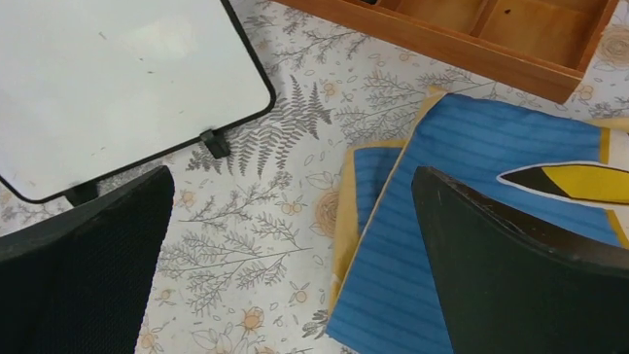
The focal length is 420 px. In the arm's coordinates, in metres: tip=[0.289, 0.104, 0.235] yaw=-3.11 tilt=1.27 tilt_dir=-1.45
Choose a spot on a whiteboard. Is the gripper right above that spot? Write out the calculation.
Whiteboard: pixel (76, 59)
Where the gripper would land: (372, 240)
Gap right in the image ≈ -0.228 m
Gap up in the image ≈ 0.148 m
Image right, in the arm's axes = (cos(yaw), sin(yaw)) = (cos(-3.11), sin(-3.11)) = (-1.000, -0.032)
Image up, in the arm's axes = (-sin(yaw), cos(yaw)) = (0.032, -1.000)
Move = gap right * image right + gap up * image up = -0.228 * (-1.000, -0.032) + 0.148 * (0.032, -1.000) = (0.233, -0.141) m
Goal = tip + move = (0.289, 0.104) + (0.233, -0.141) = (0.522, -0.037) m
Distance to move = sqrt(0.233^2 + (-0.141)^2) = 0.272 m
Lined up (within 0.02 m)? 0.272 >= 0.02, so no
